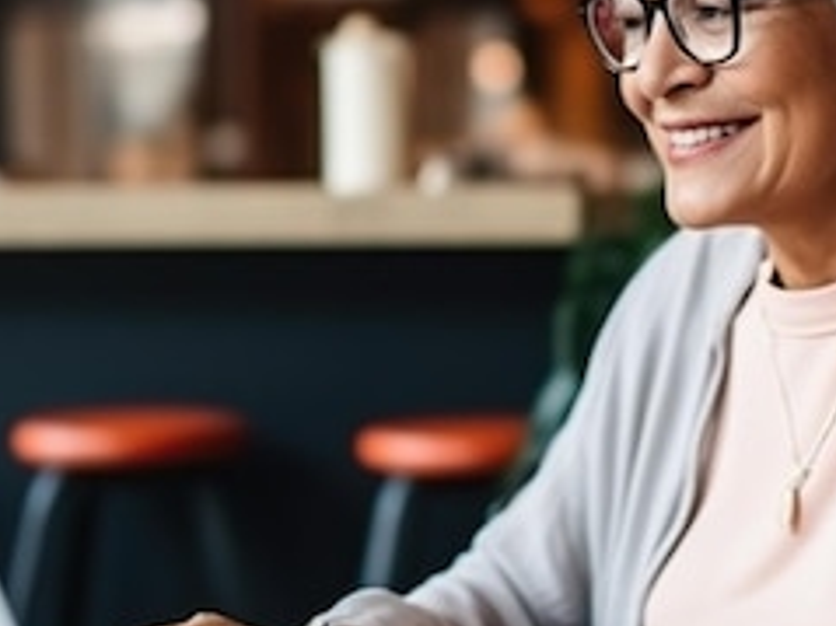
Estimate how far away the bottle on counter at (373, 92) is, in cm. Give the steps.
Edges: (366, 13), (366, 193)
Actual span ≈ 28.5 cm
Span in the image = 193 − 13 = 180 px
Focal length ≈ 2420 px
Depth = focal length × actual span / span in the image = 2420 × 28.5 / 180 = 383.2 cm
